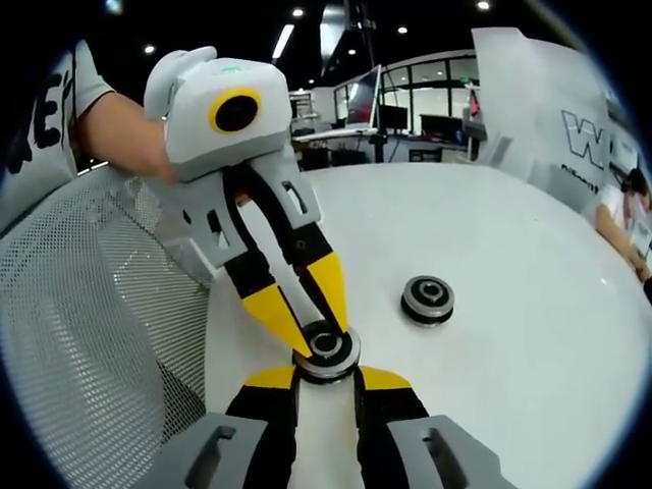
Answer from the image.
Identify the one closer to the camera: pixel (496, 331) or pixel (416, 259). Tell me briefly.
Answer:
Pixel (496, 331) sits closer.
I'd like the distance from the camera to the wheel located at (327, 346). Roughly is fine. Tell me briefly.
Answer:
I'd estimate 12 cm.
Which is nearer to us in this shot, pixel (313, 373) or pixel (378, 167)? Tell me briefly.
Answer:
Pixel (313, 373) is closer.
For this image, determine the depth of pixel (380, 132). Roughly is fine. Tell me briefly.
Answer:
Depth: 66 cm.
how far is it the wheel located at (327, 346) to pixel (313, 373)
Roughly is fine. Tell me briefly.
Answer:
Around 2 cm.
Is the separation between pixel (365, 334) and the camera under 21 cm? Write 1 for yes and 0 for no.
Answer:
1
How far apart are pixel (416, 259) and pixel (365, 334) in real space, point to point? Roughly is fine. Tell me briefly.
Answer:
It's about 11 cm.
the depth at pixel (225, 209)? Roughly is fine. Tell me briefly.
Answer:
Depth: 11 cm.
